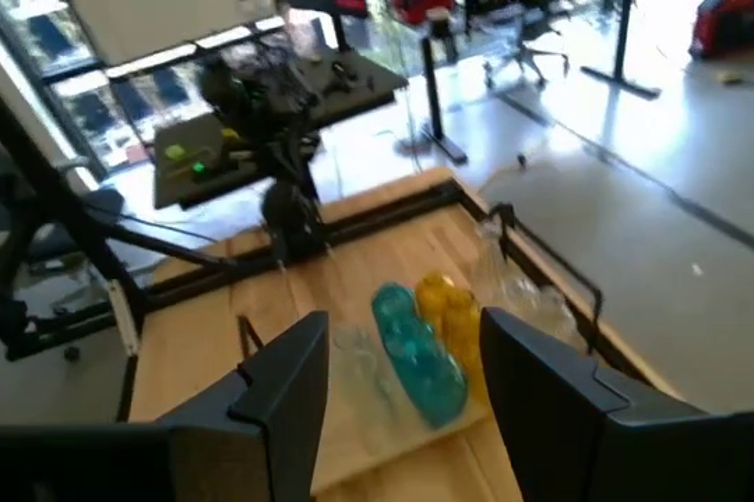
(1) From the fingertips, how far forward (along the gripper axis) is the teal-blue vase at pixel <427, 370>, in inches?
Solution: 12.9 in
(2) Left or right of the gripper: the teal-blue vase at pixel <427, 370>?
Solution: right
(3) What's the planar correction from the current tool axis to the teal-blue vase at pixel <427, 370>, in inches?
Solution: 2.4 in right and 9.6 in down
